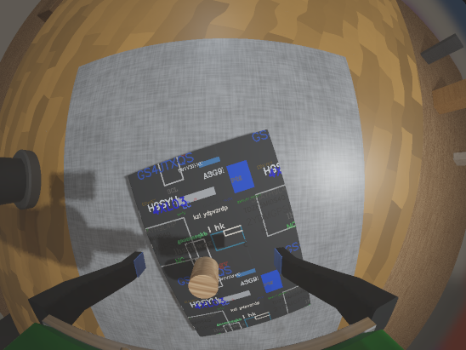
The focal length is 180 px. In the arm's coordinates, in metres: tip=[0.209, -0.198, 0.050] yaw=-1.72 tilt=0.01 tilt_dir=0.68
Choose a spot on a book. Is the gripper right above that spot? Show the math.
Book: at (225, 226)
Spot straight below the gripper: (211, 238)
Gap right in the image ≈ 0.013 m
Gap up in the image ≈ 0.011 m
Image right, in the arm's axes = (cos(yaw), sin(yaw)) = (cos(-1.72), sin(-1.72)) = (-0.149, -0.989)
Image up, in the arm's axes = (-sin(yaw), cos(yaw)) = (0.989, -0.149)
Move = gap right × image right + gap up × image up = 0.013 × (-0.149, -0.989) + 0.011 × (0.989, -0.149) = (0.009, -0.014) m
New position = tip + move = (0.209, -0.198) + (0.009, -0.014) = (0.218, -0.212) m
Distance to move = √(0.009² + (-0.014)²) = 0.017 m
Lined up (within 0.02 m)? 0.017 < 0.02, so yes
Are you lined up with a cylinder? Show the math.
Cylinder: at (204, 278)
Spot straight below the gripper: (211, 238)
Gap right in the image ≈ -0.005 m
Gap up in the image ≈ -0.021 m
Image right, in the arm's axes = (cos(yaw), sin(yaw)) = (cos(-1.72), sin(-1.72)) = (-0.149, -0.989)
Image up, in the arm's axes = (-sin(yaw), cos(yaw)) = (0.989, -0.149)
Move = gap right × image right + gap up × image up = -0.005 × (-0.149, -0.989) + (-0.021) × (0.989, -0.149) = (-0.020, 0.008) m
New position = tip + move = (0.209, -0.198) + (-0.020, 0.008) = (0.189, -0.190) m
Distance to move = √((-0.020)² + 0.008²) = 0.022 m
Lined up (within 0.02 m)? 0.022 ≥ 0.02, so no
